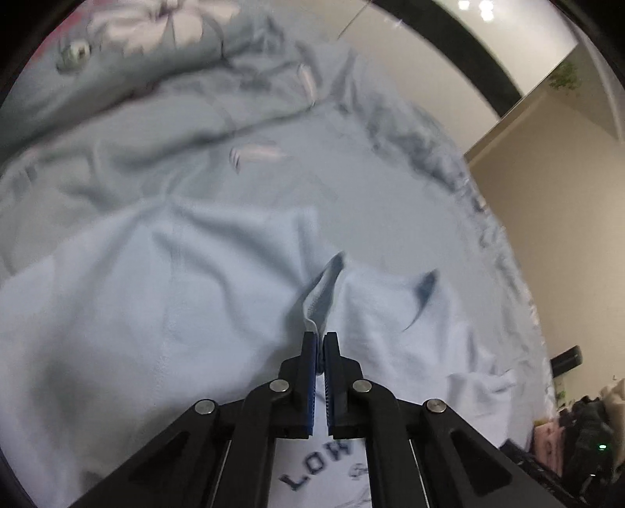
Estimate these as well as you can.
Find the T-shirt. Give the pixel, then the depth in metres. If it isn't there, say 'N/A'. (156, 312), 0.106 metres
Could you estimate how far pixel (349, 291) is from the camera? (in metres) approximately 0.173 metres
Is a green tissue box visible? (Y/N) N
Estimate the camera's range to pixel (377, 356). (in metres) approximately 0.158 metres
